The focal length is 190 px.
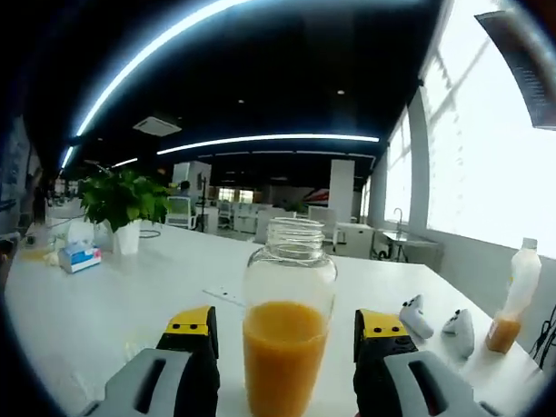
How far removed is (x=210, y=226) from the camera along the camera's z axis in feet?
14.757

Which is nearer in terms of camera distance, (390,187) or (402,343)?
(402,343)

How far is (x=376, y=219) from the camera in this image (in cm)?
422.2

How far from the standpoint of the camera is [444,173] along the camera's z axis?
116.2 centimetres

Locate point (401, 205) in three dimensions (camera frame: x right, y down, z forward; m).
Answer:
(1.873, -0.063, 2.515)

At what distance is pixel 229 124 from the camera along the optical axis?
376.2 centimetres

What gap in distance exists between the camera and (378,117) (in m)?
2.788

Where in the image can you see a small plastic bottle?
[510, 307]

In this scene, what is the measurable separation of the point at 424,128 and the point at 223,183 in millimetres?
4931

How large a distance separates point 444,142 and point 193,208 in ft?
12.672

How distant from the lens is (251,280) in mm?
117

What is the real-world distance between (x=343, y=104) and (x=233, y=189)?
11.866 feet

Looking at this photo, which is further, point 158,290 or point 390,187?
point 390,187

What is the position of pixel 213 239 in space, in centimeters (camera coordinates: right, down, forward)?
(-37.3, 17.5, 106.4)

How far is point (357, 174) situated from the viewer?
5106mm

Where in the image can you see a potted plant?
(119,198)

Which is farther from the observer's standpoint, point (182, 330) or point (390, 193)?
point (390, 193)

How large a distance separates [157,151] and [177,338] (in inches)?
254.38

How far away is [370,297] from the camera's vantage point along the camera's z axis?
1.410 ft
